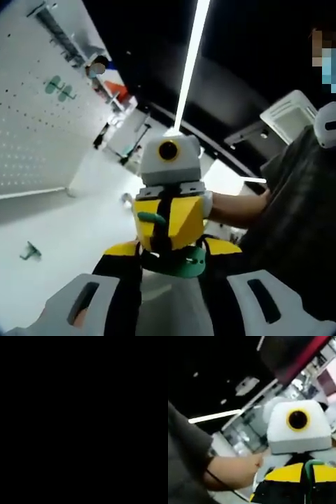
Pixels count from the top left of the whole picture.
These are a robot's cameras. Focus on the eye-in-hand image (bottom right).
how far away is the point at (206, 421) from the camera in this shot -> 17 feet
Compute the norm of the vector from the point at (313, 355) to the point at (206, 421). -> 16 feet
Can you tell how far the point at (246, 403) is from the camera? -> 20 feet
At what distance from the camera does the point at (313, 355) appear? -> 2 feet
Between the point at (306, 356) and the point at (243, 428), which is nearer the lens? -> the point at (306, 356)
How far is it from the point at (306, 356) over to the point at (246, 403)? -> 17 feet
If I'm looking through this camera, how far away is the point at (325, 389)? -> 3 feet
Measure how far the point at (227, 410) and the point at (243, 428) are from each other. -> 3 feet
